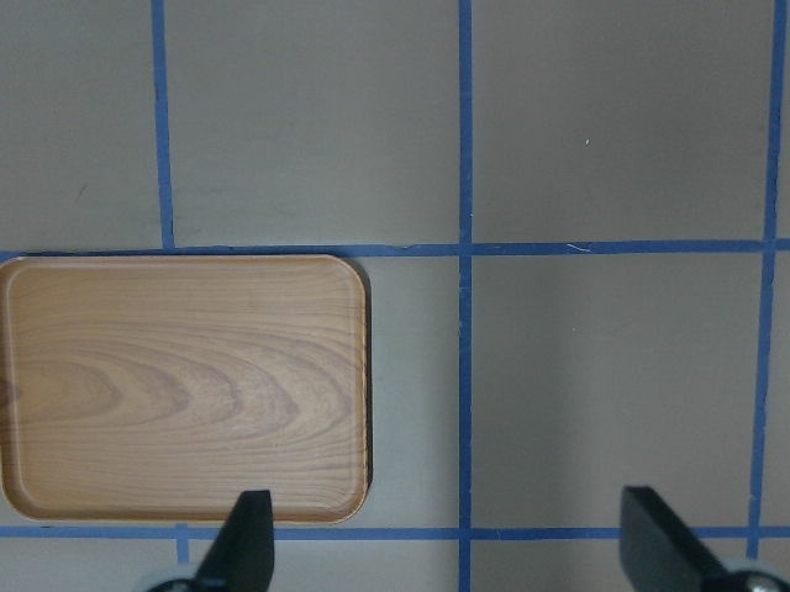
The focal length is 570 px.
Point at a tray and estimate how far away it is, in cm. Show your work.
Pixel: (187, 389)
Opposite edges: (186, 258), (186, 521)
Apparent span = 521 − 258 = 263 px
Actual span ≈ 22.5 cm
Distance = focal length × actual span / apparent span = 570 × 22.5 / 263 = 48.8 cm
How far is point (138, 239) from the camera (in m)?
0.472
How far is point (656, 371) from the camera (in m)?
0.471
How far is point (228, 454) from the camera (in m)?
0.485
